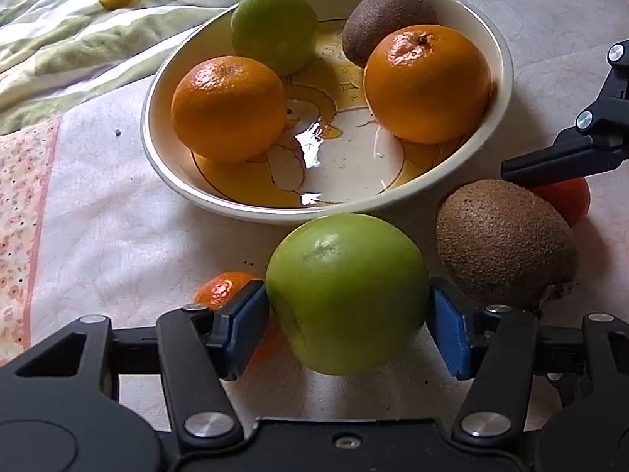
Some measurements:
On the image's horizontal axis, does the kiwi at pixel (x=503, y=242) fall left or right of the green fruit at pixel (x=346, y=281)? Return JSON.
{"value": "right"}
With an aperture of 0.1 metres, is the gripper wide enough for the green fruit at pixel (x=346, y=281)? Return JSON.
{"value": true}
